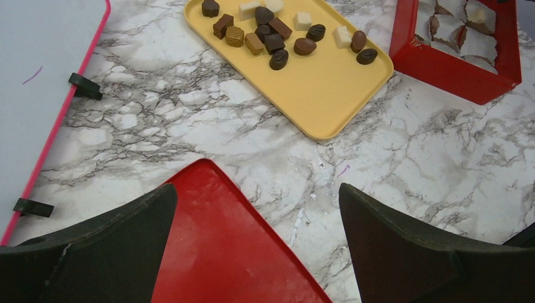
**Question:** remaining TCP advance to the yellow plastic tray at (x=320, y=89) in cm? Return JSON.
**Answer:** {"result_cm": 27.0}

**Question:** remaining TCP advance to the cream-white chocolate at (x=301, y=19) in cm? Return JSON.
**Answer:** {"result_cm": 37.8}

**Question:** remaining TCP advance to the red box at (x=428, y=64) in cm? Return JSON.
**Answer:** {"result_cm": 31.6}

